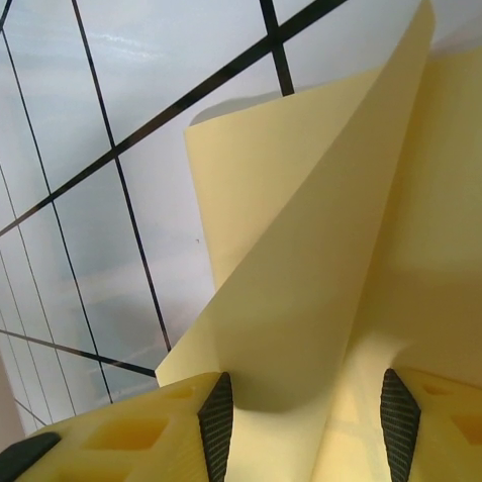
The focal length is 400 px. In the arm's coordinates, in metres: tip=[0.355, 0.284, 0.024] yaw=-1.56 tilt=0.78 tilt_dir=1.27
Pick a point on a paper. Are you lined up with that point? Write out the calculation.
Paper: pixel (296, 171)
Spot straight below the gripper: (338, 371)
Error right in the picture ≈ -0.013 m
Error up in the picture ≈ 0.049 m
Picture right, in the arm's axes = (cos(yaw), sin(yaw)) = (cos(-1.56), sin(-1.56)) = (0.011, -1.000)
Picture up, in the arm's axes = (-sin(yaw), cos(yaw)) = (1.000, 0.011)
Move = error right * picture right + error up * picture up = -0.013 * (0.011, -1.000) + 0.049 * (1.000, 0.011) = (0.049, 0.014) m
New position = tip + move = (0.355, 0.284) + (0.049, 0.014) = (0.404, 0.298) m
Length of the move = sqrt(0.049^2 + 0.014^2) = 0.051 m
Lined up (within 0.02 m)? 0.051 >= 0.02, so no
